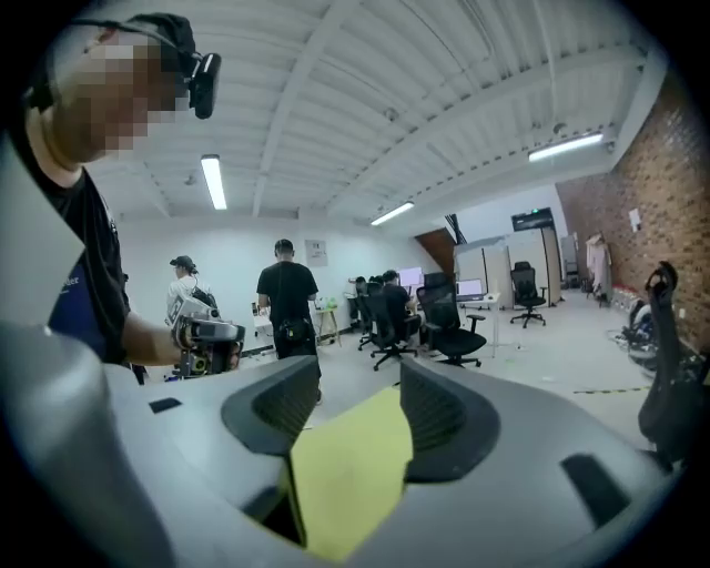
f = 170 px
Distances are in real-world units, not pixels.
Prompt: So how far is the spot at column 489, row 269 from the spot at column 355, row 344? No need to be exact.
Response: 12 ft

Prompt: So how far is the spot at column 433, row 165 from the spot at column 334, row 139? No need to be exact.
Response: 6 ft

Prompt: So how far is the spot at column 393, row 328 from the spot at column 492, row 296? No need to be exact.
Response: 4 ft

